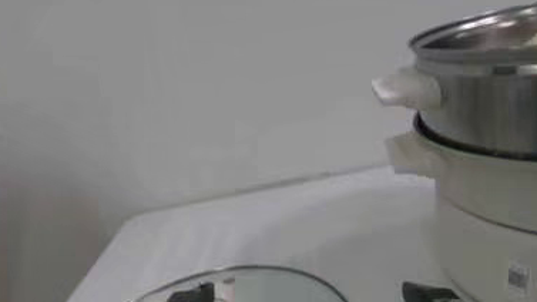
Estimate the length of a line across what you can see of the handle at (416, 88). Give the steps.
Real size: about 5.3 cm
Edge pixels: (373, 88), (440, 88)
Size in pixels = 440 - 373 = 67 px
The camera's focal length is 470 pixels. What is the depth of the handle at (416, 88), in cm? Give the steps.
Distance = focal length * real size / size in pixels = 470 * 5.3 / 67 = 37.2 cm
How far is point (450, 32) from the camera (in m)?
0.47
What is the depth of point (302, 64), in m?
0.70
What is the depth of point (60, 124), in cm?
73.6
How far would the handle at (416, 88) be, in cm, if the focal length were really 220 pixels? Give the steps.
Distance = focal length * real size / size in pixels = 220 * 5.3 / 67 = 17.4 cm
